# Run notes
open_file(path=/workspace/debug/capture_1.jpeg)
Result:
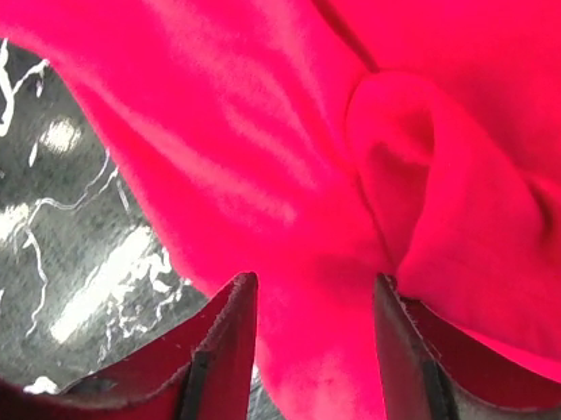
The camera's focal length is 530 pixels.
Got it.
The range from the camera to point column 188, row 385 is 77 millimeters.
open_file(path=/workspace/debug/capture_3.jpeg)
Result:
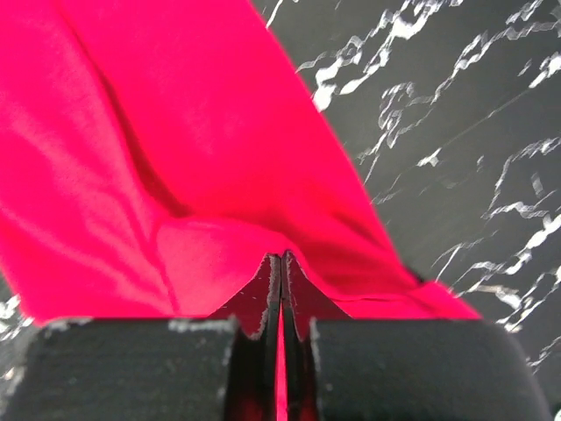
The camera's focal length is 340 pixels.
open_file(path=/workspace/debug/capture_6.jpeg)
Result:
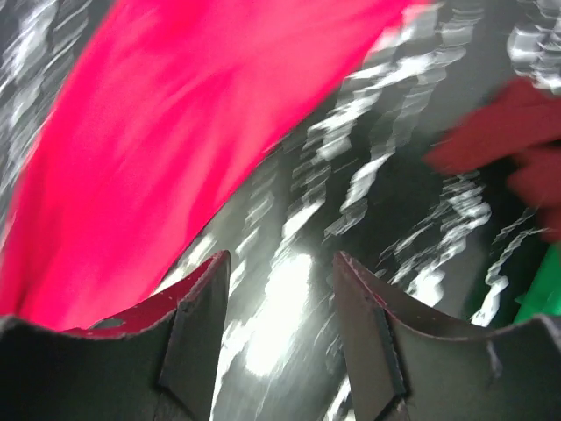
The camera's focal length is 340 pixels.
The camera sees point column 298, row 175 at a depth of 305 millimeters.
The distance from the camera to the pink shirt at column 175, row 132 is 306 millimeters.
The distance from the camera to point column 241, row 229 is 316 millimeters.
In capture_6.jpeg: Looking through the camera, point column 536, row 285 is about 268 millimeters away.
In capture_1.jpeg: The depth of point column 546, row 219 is 130 millimeters.
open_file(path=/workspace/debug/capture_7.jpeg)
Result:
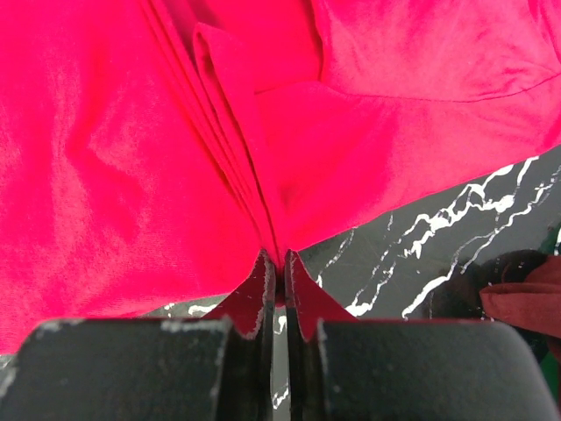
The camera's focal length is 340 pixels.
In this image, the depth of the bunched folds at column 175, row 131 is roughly 166 millimeters.
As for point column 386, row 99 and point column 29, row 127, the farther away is point column 386, row 99.
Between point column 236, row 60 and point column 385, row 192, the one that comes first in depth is point column 236, row 60.
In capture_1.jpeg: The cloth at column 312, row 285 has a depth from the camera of 165 millimeters.
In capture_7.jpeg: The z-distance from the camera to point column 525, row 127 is 267 millimeters.
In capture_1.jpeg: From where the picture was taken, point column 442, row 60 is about 134 millimeters away.
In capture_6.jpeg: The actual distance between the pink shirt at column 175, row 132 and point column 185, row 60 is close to 64 millimeters.
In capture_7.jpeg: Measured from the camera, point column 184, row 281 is 171 millimeters away.
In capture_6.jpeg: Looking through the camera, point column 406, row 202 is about 293 millimeters away.
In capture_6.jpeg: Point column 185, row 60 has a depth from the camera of 304 millimeters.
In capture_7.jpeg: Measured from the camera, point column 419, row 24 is 221 millimeters away.
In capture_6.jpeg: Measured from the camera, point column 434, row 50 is 282 millimeters away.
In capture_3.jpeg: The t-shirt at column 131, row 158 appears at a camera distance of 186 millimeters.
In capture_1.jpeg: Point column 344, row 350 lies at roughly 169 millimeters from the camera.
